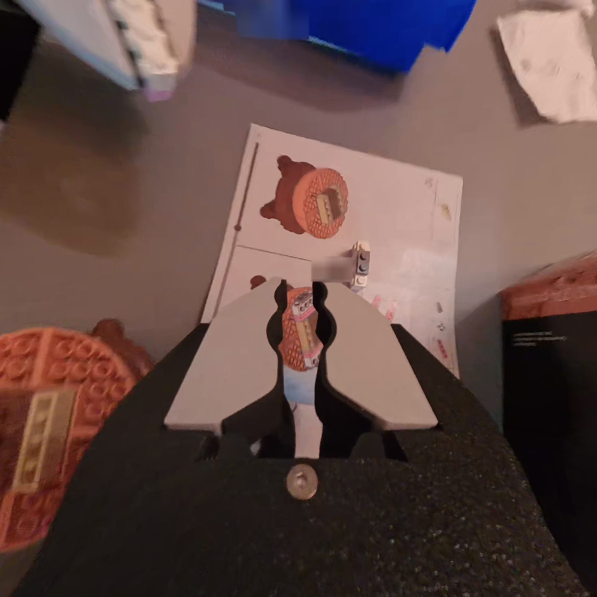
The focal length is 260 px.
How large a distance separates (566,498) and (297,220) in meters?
0.228

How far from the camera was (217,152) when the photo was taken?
19.7 centimetres

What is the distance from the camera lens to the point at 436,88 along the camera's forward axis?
0.231 m

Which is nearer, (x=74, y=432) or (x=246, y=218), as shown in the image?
(x=74, y=432)

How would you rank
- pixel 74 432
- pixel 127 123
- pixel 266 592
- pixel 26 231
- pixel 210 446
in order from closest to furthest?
1. pixel 266 592
2. pixel 210 446
3. pixel 74 432
4. pixel 26 231
5. pixel 127 123

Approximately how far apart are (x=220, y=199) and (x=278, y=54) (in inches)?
5.46

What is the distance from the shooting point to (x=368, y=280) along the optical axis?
0.629ft

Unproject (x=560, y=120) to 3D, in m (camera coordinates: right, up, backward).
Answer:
(0.240, 0.164, -0.237)

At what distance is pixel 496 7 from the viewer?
25.7 cm

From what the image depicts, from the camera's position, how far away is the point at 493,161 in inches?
8.83

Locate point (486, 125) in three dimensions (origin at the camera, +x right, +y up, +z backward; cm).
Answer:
(16.7, 15.3, -23.0)

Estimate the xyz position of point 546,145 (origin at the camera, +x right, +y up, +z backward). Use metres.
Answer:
(0.225, 0.139, -0.234)

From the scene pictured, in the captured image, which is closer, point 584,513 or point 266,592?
point 266,592

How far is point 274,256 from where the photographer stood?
187 mm

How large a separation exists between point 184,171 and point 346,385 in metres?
0.192

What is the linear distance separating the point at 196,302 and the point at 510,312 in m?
0.226

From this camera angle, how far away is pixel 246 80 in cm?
21.0

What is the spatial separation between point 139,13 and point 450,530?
0.154m

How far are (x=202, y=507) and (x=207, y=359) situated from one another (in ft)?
0.131

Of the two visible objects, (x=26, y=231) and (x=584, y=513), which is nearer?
(x=584, y=513)

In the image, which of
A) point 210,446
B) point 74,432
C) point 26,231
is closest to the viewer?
point 210,446

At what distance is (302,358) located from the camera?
169 millimetres

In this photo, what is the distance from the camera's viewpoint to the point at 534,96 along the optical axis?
0.234m
